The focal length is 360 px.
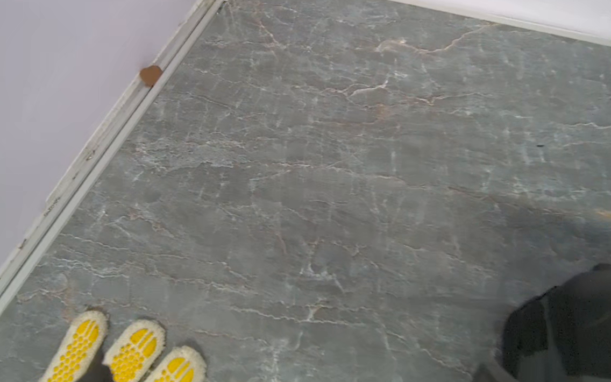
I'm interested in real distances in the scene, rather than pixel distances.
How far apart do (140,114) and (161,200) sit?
0.325 feet

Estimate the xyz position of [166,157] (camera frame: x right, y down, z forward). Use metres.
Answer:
(-0.128, -0.029, 0.323)

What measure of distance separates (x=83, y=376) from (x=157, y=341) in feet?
0.586

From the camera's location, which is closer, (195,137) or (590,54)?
(195,137)

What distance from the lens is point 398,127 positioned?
13.25 inches

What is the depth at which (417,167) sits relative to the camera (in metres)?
0.317

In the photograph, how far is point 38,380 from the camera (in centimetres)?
24.0

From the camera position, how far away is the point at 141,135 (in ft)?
1.098

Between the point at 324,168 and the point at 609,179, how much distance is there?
0.232 metres

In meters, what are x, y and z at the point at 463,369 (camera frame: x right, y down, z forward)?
(0.102, 0.108, 0.245)

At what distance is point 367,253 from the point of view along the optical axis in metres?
0.281

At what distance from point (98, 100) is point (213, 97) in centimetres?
13.4

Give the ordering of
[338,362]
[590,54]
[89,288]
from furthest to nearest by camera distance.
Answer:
1. [590,54]
2. [89,288]
3. [338,362]

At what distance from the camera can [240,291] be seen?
268 millimetres

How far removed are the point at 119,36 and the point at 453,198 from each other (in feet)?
1.211

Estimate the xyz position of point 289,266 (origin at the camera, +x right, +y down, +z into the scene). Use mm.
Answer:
(-13, 53, 277)

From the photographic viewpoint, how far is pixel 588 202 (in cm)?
30.2

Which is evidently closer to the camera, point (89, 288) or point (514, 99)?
point (89, 288)

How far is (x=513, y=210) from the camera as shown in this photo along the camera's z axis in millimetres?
298

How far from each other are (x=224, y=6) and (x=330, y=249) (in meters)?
0.307

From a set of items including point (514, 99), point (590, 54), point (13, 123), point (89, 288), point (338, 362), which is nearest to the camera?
point (338, 362)

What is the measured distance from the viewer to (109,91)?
387 mm

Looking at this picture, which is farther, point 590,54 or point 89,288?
point 590,54
